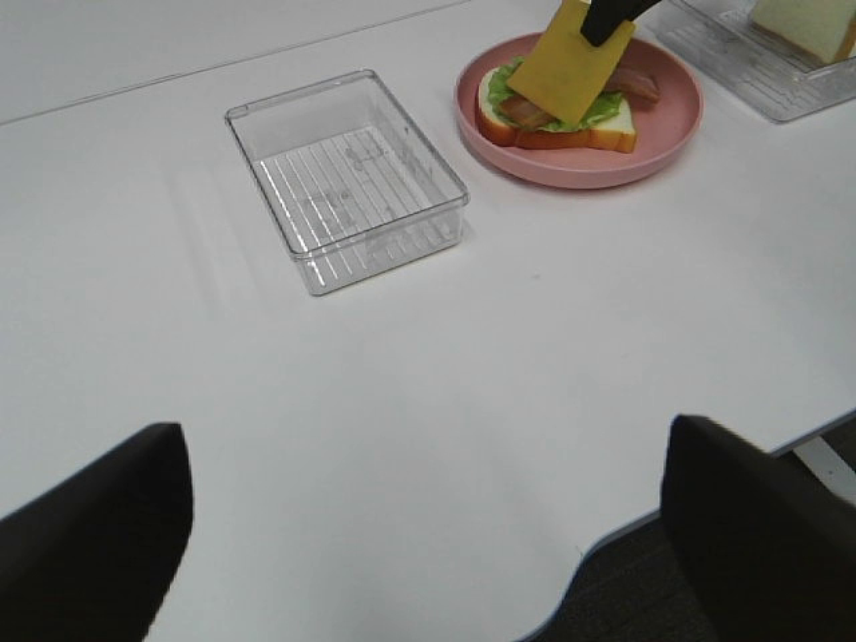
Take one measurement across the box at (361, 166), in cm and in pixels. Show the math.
Physical span ≈ 13.7 cm
Edge pixels: (270, 210), (425, 137)
Span in pixels = √((425 - 270)² + (210 - 137)²) = 171 px
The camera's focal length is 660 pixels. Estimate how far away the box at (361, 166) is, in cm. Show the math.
Distance from the camera = focal length × physical span / span in pixels = 660 × 13.7 / 171 = 52.9 cm
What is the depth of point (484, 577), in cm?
34.3
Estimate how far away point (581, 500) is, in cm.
36.7
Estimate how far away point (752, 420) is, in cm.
39.4
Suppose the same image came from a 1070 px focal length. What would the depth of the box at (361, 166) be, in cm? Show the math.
Distance from the camera = focal length × physical span / span in pixels = 1070 × 13.7 / 171 = 85.7 cm
